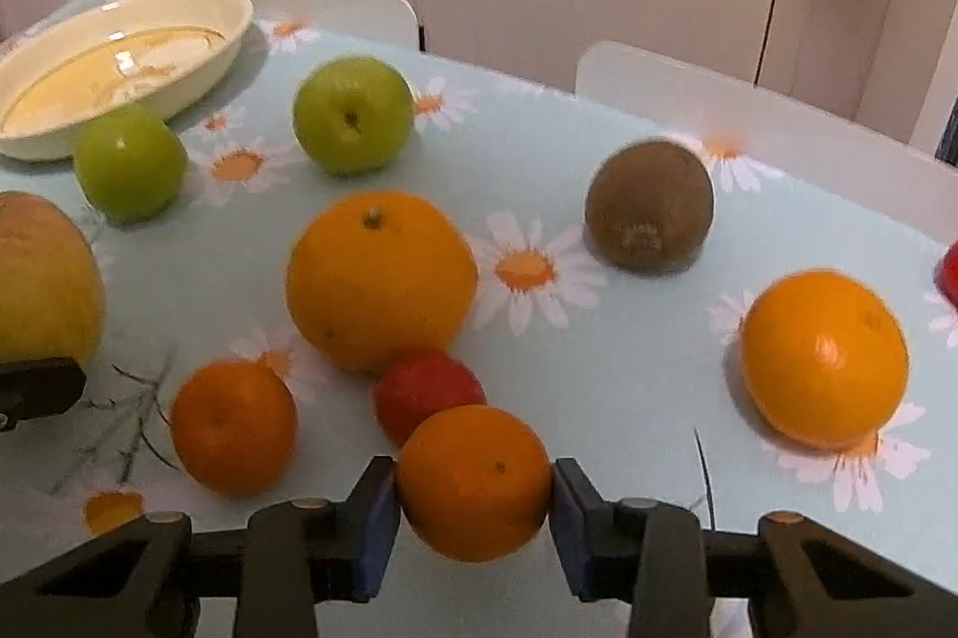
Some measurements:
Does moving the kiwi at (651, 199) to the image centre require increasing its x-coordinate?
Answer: no
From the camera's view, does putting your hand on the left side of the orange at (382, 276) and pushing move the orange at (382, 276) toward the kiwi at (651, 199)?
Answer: yes
